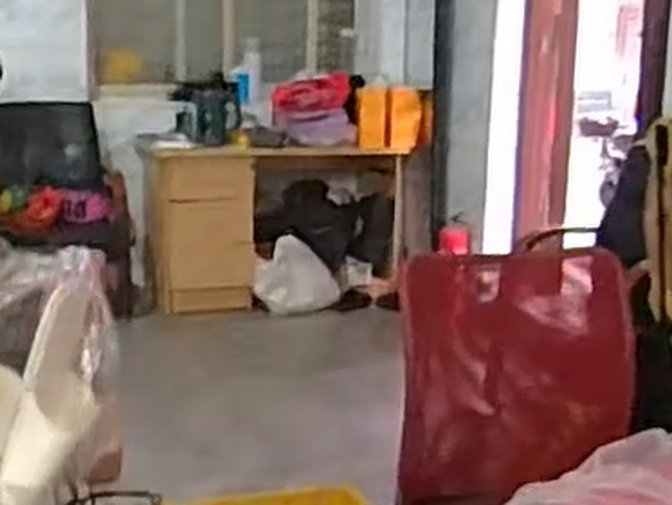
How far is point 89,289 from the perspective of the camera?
113.1cm

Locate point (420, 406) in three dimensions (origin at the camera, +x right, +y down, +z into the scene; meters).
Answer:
(0.158, 0.289, 1.948)

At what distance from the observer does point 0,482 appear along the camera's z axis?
3.571ft

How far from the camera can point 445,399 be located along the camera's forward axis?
1.96 metres

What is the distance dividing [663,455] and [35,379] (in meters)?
0.69

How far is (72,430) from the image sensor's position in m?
1.11

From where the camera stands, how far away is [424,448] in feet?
6.40

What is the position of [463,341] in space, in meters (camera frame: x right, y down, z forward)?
(0.257, 0.180, 2.098)

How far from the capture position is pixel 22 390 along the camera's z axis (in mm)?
1095

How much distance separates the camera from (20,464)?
3.550 ft

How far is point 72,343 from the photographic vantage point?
1.10 m

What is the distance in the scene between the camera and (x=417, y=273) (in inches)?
81.97

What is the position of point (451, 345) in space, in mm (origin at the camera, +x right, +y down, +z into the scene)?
(227, 183, 2051)
